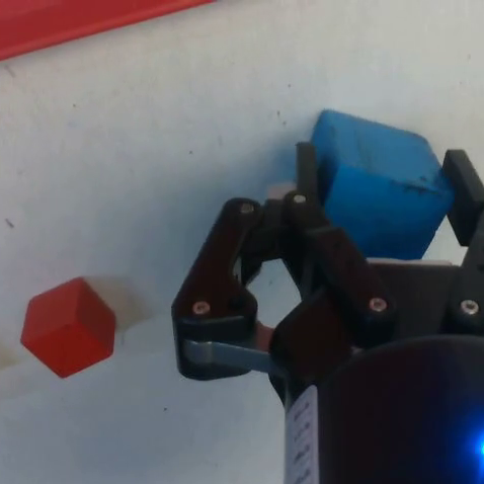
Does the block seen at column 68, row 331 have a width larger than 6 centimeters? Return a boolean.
False

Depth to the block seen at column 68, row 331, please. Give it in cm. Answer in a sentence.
I'd say 27.2 centimeters.

